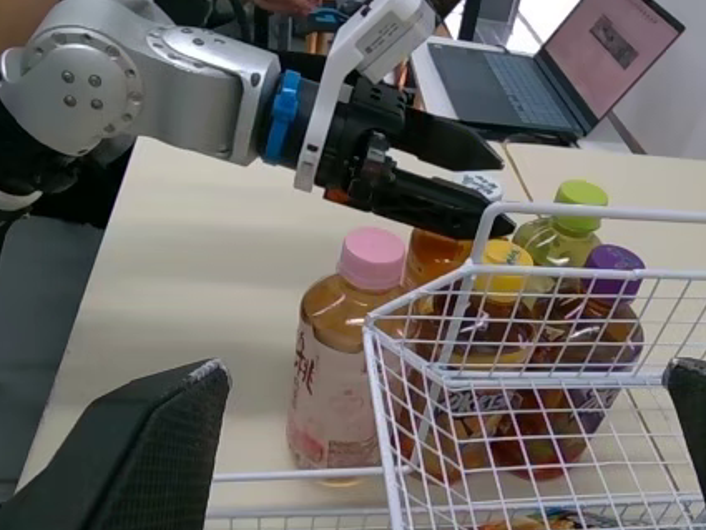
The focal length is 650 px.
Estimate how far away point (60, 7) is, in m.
0.31
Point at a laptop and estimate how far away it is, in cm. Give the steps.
Location: (557, 92)
Endpoints: (456, 112), (673, 18)
Span in pixels = √((673 − 456)² + (112 − 18)²) = 236 px
Actual span ≈ 41.8 cm
Distance from the camera = focal length × actual span ÷ span in pixels = 650 × 41.8 ÷ 236 = 115.1 cm
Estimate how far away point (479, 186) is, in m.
0.36
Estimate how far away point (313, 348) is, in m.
0.33
